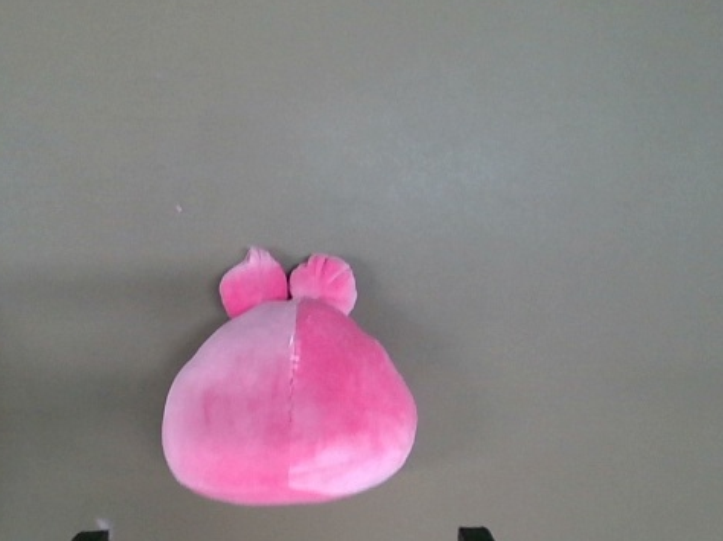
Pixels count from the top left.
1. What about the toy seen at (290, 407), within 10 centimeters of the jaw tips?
no
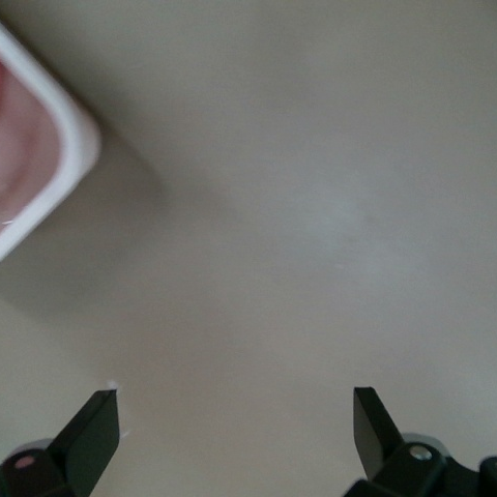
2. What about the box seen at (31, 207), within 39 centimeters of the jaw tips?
yes
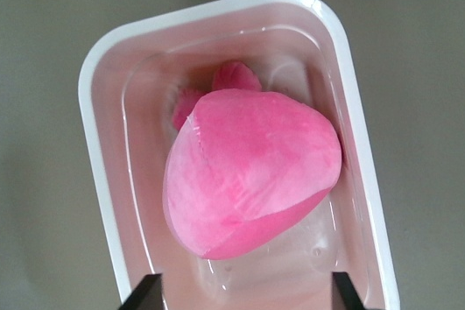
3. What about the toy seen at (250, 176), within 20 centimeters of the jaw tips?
yes
